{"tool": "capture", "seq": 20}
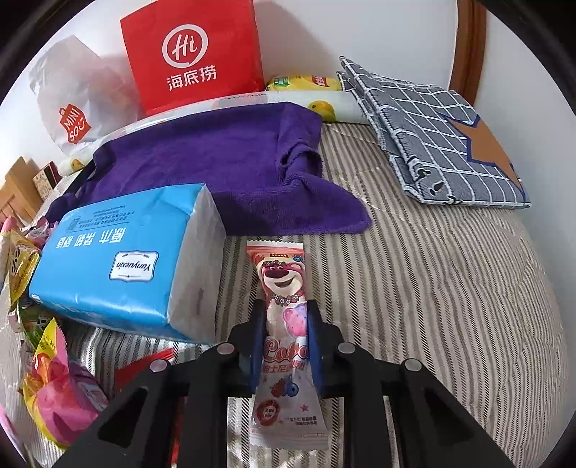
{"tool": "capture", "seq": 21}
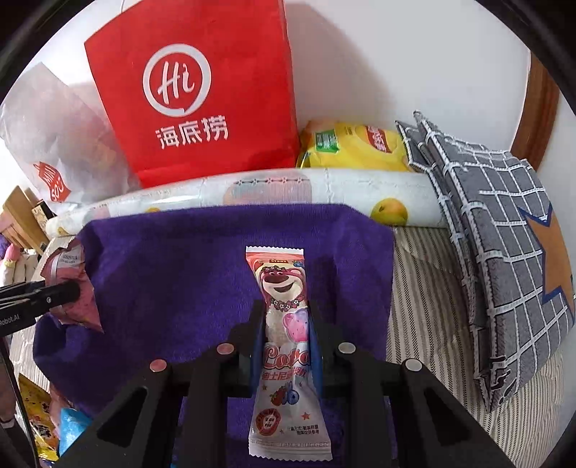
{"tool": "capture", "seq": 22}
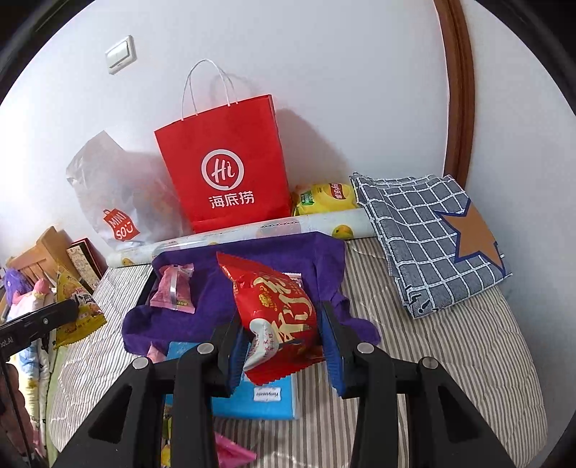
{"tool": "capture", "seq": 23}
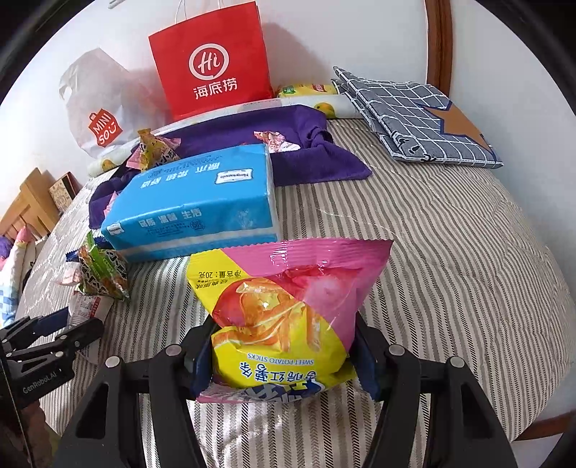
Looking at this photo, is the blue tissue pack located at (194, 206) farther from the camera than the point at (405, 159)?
No.
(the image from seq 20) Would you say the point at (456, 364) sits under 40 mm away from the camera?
No.
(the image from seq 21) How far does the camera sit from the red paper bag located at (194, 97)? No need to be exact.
I'd estimate 167 mm.
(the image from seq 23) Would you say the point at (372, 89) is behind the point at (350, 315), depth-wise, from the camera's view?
Yes.
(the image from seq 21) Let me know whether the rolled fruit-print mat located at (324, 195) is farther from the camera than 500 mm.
No.
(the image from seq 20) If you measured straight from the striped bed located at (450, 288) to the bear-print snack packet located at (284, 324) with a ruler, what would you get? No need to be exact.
About 128 mm, straight-line.
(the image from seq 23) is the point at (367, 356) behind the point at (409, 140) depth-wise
No.
